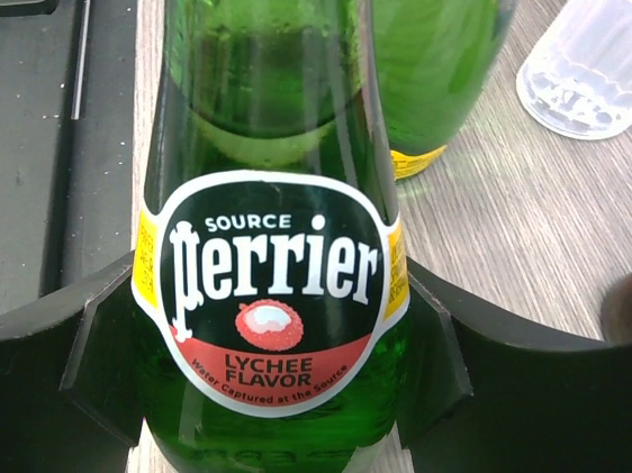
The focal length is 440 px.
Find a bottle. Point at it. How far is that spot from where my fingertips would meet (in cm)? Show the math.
Where the fingertips would meet: at (270, 255), depth: about 14.9 cm
Bottle: at (270, 288), depth: about 7.2 cm
Ahead = object depth - fingertip depth = 7.2 - 14.9 = -7.7 cm
Right of the fingertips: about 0.2 cm
Down from the fingertips: about -0.4 cm
Distance = sqrt(ahead^2 + right^2 + down^2) = sqrt((-7.7)^2 + 0.2^2 + (-0.4)^2) = 7.7 cm
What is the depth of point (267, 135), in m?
0.071
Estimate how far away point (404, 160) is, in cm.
19.2
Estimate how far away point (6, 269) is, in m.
0.197
